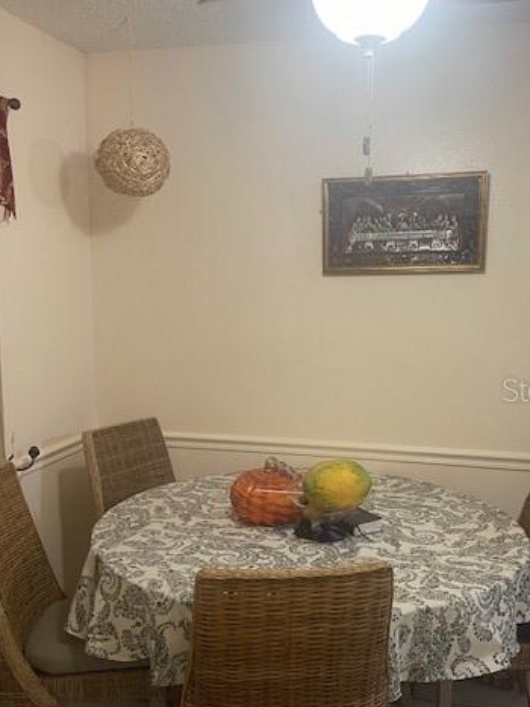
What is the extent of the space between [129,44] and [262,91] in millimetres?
532

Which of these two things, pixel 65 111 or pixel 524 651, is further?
pixel 65 111

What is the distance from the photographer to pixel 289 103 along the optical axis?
2797 mm

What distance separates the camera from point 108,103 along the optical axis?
2969mm

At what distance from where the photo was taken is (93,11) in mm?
2487

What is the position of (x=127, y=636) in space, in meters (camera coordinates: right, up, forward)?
(-0.33, -0.69, 1.76)

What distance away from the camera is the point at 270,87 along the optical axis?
281 cm

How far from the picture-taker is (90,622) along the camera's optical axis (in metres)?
1.81

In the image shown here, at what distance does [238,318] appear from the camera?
2.92 metres

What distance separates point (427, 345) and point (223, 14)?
1.35m

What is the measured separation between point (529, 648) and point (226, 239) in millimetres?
1792

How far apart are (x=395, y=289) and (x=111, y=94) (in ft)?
4.46

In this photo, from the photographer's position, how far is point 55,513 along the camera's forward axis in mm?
2824

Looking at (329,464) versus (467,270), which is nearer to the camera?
(329,464)

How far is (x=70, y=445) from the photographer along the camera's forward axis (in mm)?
2873

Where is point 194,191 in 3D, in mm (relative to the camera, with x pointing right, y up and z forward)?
(-274, 631, 2916)

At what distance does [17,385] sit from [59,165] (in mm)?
861

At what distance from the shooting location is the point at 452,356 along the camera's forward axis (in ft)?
8.94

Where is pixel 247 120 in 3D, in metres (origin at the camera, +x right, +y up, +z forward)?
(-0.07, 0.88, 2.84)

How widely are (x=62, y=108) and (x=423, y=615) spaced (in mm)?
2238

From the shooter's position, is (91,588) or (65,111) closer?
(91,588)
